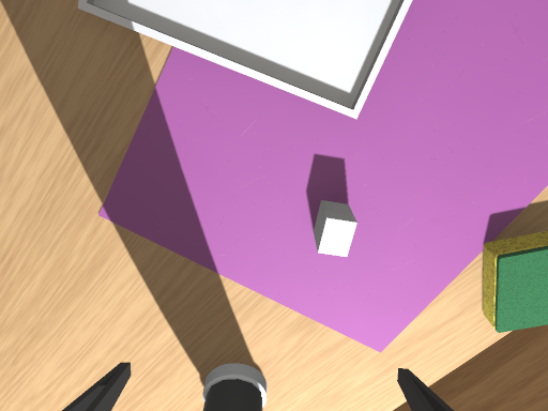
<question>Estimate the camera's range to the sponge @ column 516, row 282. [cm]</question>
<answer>Roughly 38.5 cm from the viewpoint.</answer>
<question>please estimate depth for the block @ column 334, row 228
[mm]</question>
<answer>Maybe 344 mm.</answer>
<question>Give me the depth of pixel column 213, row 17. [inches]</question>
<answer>Pixel column 213, row 17 sits about 12.0 in away.</answer>
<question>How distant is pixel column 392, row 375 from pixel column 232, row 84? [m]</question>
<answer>My estimate is 0.446 m.</answer>
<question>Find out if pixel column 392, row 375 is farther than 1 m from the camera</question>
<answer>no</answer>
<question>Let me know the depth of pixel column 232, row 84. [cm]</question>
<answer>Pixel column 232, row 84 sits about 33.0 cm away.</answer>
